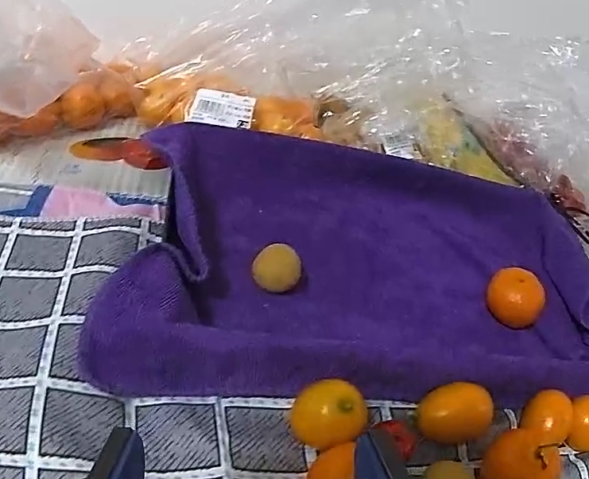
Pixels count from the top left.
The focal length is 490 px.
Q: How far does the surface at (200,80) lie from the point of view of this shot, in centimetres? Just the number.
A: 40.9
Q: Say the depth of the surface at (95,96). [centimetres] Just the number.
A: 38.8
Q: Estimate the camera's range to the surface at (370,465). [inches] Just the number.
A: 3.9
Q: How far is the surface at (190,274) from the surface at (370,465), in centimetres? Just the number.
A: 15.7
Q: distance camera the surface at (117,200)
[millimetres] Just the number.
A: 318
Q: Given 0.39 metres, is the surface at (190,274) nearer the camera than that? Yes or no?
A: Yes.
